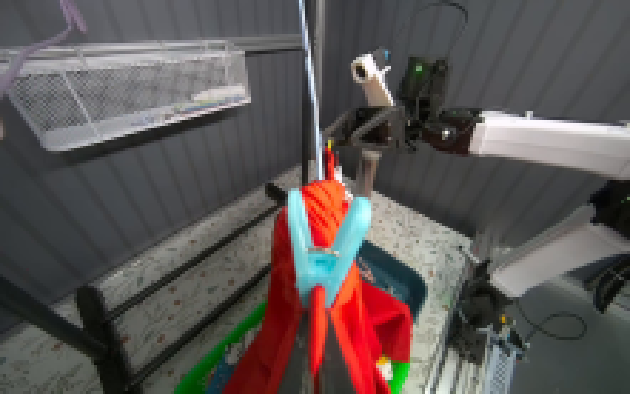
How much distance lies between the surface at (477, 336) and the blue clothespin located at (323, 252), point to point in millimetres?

612

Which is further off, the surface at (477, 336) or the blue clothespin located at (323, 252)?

surface at (477, 336)

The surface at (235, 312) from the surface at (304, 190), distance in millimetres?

501

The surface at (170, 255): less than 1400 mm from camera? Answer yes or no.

yes

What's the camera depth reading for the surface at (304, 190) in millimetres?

134

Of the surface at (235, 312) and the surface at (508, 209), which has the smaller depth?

surface at (235, 312)

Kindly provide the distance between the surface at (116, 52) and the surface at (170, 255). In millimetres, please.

464

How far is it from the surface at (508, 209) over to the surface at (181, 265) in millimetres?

935

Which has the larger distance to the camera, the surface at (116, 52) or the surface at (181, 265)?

surface at (181, 265)

